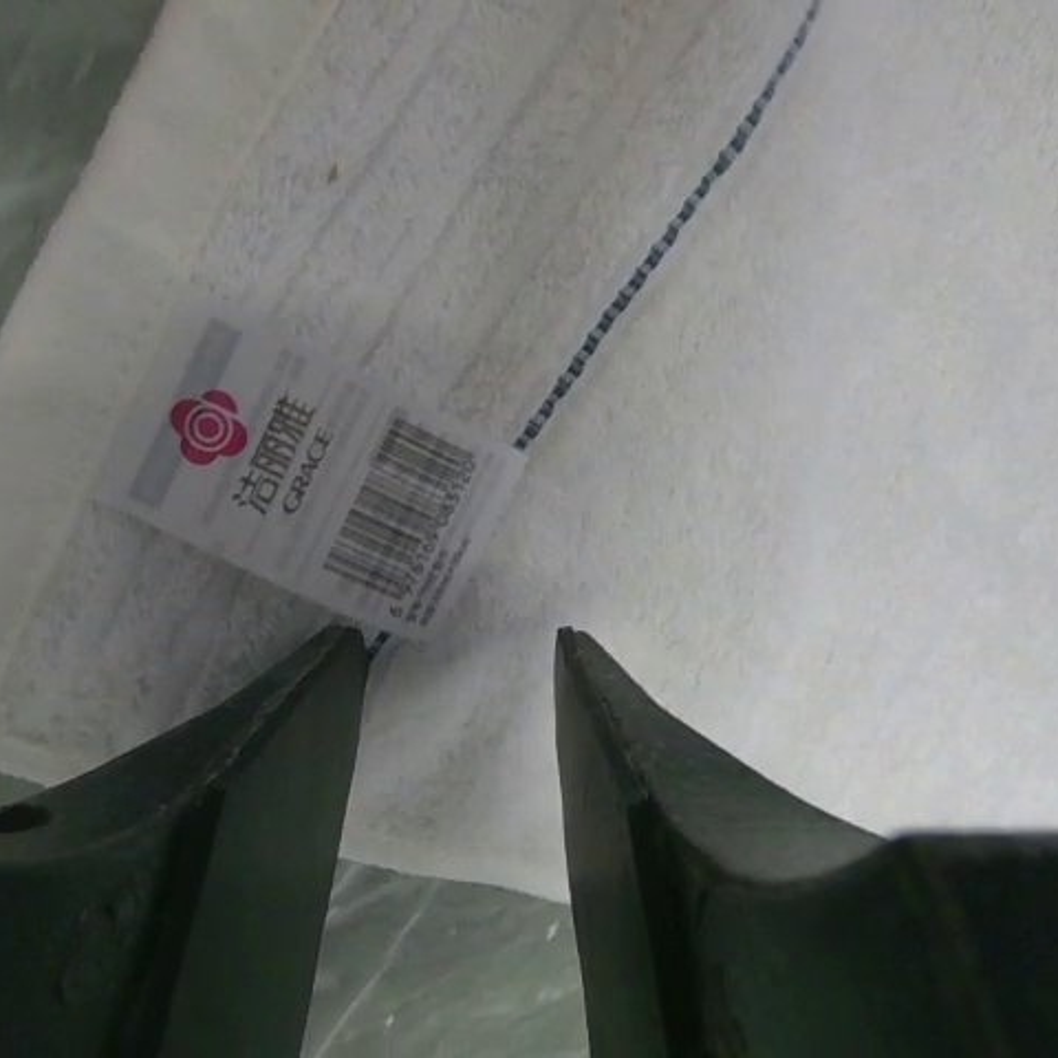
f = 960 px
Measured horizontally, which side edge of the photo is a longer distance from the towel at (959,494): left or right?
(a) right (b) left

b

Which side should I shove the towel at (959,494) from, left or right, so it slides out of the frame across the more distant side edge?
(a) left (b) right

b

